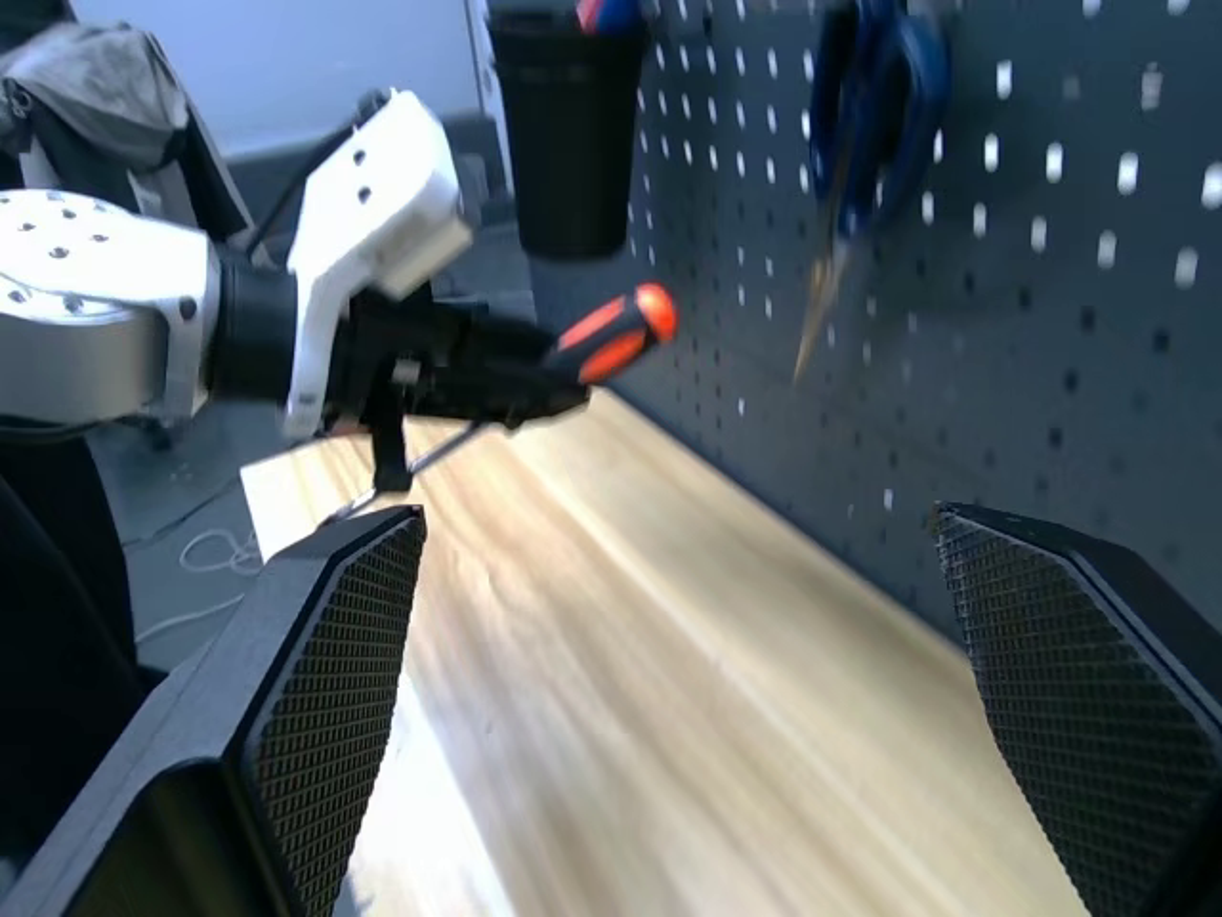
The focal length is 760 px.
- the orange-and-black screwdriver handle_width: 0.026 m
- Distance (the orange-and-black screwdriver handle at 634,323, the blue-handled scissors at 881,96): 0.123 m
- the orange-and-black screwdriver handle actual length: 0.054 m
- the blue-handled scissors depth from viewpoint: 0.277 m
